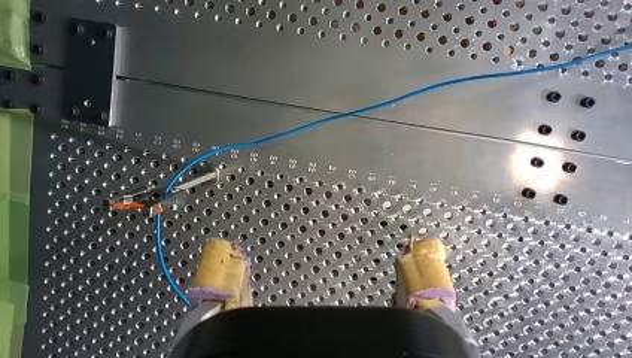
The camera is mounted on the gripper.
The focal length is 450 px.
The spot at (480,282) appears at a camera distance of 45 cm.
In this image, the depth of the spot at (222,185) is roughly 46 cm.
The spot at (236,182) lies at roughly 45 cm from the camera.
